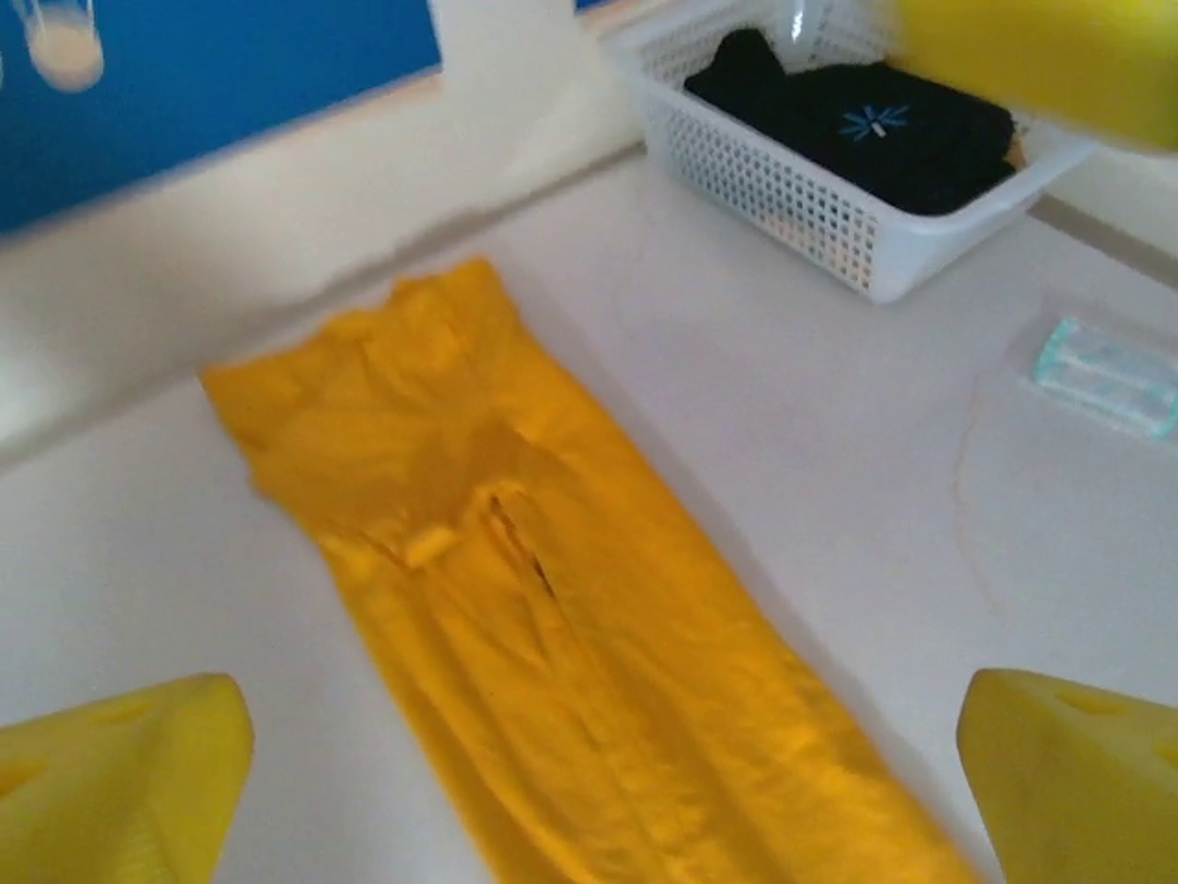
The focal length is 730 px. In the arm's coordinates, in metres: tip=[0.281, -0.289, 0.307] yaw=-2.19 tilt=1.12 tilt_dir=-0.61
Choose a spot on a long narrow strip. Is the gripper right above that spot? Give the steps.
Long narrow strip: at (553, 608)
Going straight down, the gripper lands: below the picture
Error right in the picture: about -0.034 m
Error up in the picture: about 0.149 m
Picture right, in the arm's axes = (cos(yaw), sin(yaw)) = (cos(-2.19), sin(-2.19)) = (-0.580, -0.814)
Picture up, in the arm's axes = (-sin(yaw), cos(yaw)) = (0.814, -0.580)
Move = error right * picture right + error up * picture up = -0.034 * (-0.580, -0.814) + 0.149 * (0.814, -0.580) = (0.141, -0.059) m
Goal = tip + move = (0.281, -0.289) + (0.141, -0.059) = (0.422, -0.348) m
Length of the move = sqrt(0.141^2 + (-0.059)^2) = 0.153 m
Lined up (within 0.02 m)? 0.153 >= 0.02, so no
